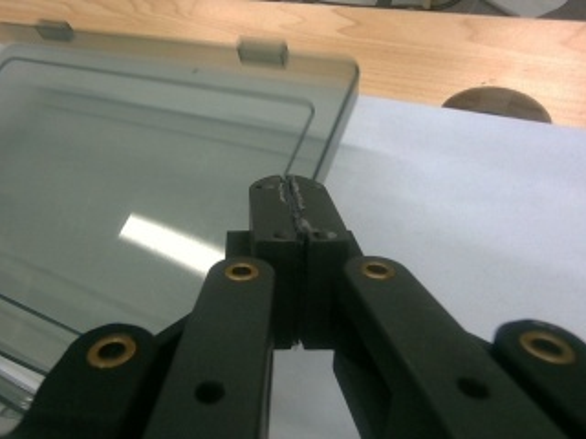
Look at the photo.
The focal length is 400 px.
depth at the spot at pixel (63, 143) = 0.196 m
the spot at pixel (504, 225) distance from viewpoint = 0.149 m
the spot at pixel (359, 321) depth estimate = 0.070 m
depth to the spot at pixel (572, 37) = 0.225 m
d_depth(the spot at pixel (178, 117), the spot at pixel (396, 198)) = 0.038 m
the spot at pixel (466, 107) depth = 0.210 m
the spot at pixel (63, 143)–the spot at pixel (396, 198) distance = 0.166 m
